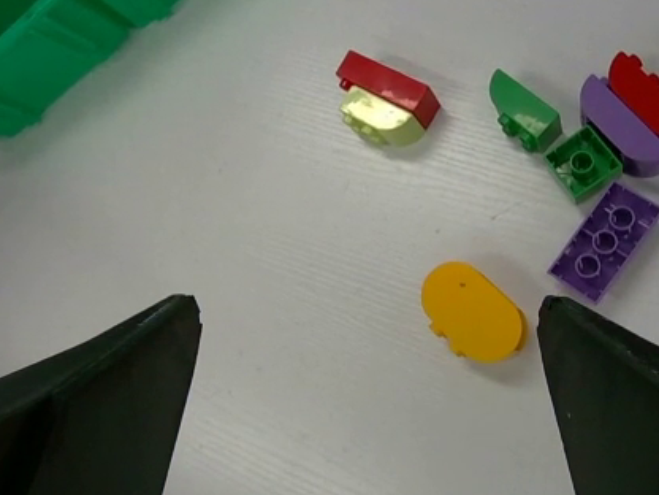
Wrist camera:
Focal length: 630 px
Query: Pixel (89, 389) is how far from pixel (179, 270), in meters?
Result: 0.376
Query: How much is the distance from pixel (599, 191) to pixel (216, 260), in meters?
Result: 0.262
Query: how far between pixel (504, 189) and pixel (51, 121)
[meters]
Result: 0.392
